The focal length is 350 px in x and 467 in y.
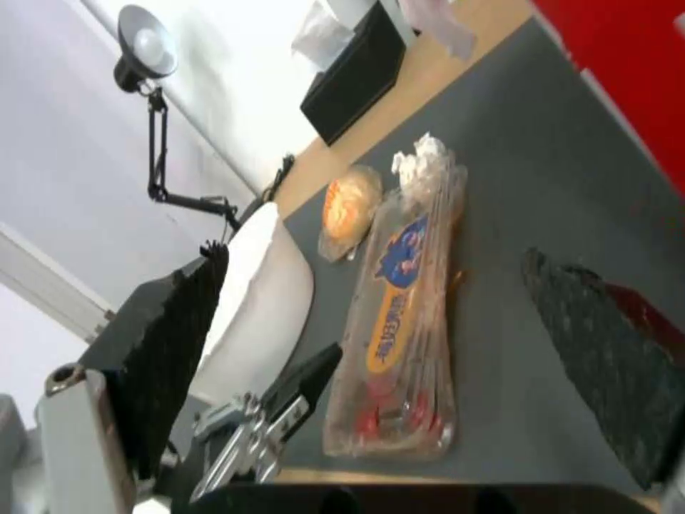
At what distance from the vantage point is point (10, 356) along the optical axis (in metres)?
0.955

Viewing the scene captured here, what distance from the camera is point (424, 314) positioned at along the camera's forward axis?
0.242 meters

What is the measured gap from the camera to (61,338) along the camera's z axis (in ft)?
3.355

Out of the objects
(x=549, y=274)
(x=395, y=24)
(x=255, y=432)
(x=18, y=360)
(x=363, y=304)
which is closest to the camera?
(x=549, y=274)

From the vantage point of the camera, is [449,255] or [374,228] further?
[374,228]

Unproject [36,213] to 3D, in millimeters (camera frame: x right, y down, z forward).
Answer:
(-905, -101, 1009)

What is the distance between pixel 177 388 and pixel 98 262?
125.4 centimetres

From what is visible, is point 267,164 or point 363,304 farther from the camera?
point 267,164

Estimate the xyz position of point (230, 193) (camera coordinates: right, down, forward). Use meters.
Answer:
(-0.375, -0.162, 1.137)

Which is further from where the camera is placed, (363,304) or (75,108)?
(75,108)

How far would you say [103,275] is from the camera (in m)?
1.104

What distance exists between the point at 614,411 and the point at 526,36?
1.325 ft

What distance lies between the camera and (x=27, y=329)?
3.220ft

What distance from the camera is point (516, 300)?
0.785 feet

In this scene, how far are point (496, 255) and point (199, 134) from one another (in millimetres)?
996

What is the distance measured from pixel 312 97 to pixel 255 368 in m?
0.489

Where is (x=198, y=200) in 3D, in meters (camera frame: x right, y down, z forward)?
(-0.406, -0.122, 0.964)

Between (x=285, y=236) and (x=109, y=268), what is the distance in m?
0.960

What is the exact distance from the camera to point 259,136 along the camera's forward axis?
3.362 feet

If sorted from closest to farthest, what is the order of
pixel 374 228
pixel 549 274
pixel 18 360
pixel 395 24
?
pixel 549 274 < pixel 374 228 < pixel 395 24 < pixel 18 360

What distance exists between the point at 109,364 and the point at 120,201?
127.1cm

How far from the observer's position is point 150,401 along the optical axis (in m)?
0.078

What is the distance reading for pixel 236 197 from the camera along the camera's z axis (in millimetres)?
1150
